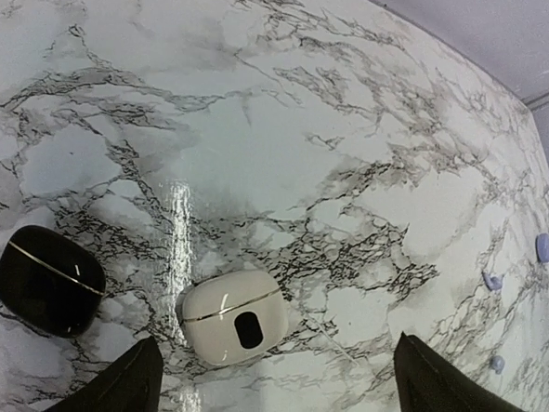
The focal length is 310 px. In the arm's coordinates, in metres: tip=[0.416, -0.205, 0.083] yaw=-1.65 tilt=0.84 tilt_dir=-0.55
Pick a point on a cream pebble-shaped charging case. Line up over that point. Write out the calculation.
Cream pebble-shaped charging case: at (235, 318)
Going straight down, the gripper lands at: (229, 336)
Error right in the image ≈ 0.002 m
Error up in the image ≈ 0.009 m
Image right, in the arm's axes = (cos(yaw), sin(yaw)) = (cos(-1.65), sin(-1.65)) = (-0.079, -0.997)
Image up, in the arm's axes = (-sin(yaw), cos(yaw)) = (0.997, -0.079)
Move = error right * image right + error up * image up = 0.002 * (-0.079, -0.997) + 0.009 * (0.997, -0.079) = (0.009, -0.003) m
Target = tip + move = (0.416, -0.205) + (0.009, -0.003) = (0.425, -0.208) m
Length of the move = sqrt(0.009^2 + (-0.003)^2) = 0.009 m
Lined up before moving (within 0.02 m)? 0.009 < 0.02, so yes
